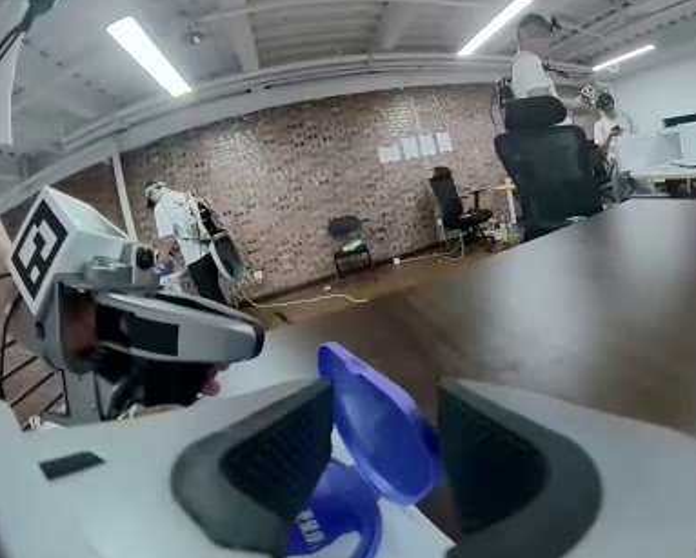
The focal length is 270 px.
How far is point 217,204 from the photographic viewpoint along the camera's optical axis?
10.763 ft

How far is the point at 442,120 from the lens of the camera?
135.79 inches

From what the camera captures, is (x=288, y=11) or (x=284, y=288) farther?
(x=284, y=288)

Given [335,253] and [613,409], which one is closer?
[613,409]

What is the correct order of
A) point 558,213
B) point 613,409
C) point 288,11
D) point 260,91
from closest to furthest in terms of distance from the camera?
1. point 613,409
2. point 558,213
3. point 288,11
4. point 260,91

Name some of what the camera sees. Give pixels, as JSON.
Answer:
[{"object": "upright lid", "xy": [378, 426]}]

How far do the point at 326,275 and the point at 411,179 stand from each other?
1.79 metres

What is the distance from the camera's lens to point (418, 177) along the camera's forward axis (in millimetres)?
3601

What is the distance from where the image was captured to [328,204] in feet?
11.51

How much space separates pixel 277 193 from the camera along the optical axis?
3.37 m

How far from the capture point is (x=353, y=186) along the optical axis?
3.50m

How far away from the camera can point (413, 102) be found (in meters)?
3.34

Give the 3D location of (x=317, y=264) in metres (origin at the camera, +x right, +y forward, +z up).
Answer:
(-0.415, 3.675, 0.192)

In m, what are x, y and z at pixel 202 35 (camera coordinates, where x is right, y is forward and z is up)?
(-1.169, 1.509, 1.797)

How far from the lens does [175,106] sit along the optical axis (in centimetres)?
263.8

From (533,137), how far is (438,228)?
2846 millimetres

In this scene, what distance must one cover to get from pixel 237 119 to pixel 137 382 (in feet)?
12.40

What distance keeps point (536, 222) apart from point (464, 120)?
360.2 centimetres
